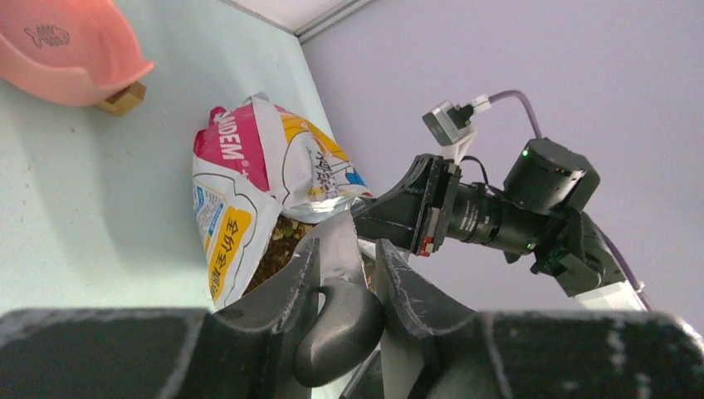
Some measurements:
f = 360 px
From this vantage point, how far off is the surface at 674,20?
approx. 63.4 cm
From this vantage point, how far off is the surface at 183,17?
approx. 53.4 cm
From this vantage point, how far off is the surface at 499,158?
approx. 78.3 cm
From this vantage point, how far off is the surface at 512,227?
approx. 36.3 cm
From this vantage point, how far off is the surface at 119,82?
approx. 34.3 cm
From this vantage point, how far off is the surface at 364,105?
approx. 88.3 cm
